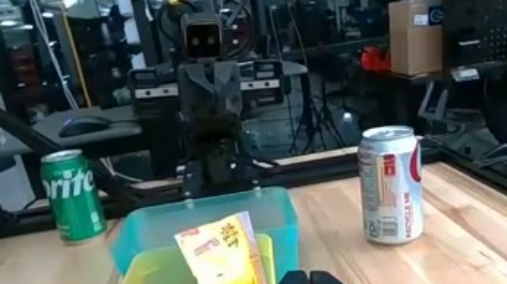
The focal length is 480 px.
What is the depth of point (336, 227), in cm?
60.0
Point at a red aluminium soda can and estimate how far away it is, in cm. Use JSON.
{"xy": [387, 151], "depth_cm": 49.0}
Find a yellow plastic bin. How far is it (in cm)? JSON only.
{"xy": [160, 273], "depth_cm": 44.5}
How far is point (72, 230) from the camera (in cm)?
65.3
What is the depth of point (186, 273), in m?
0.44
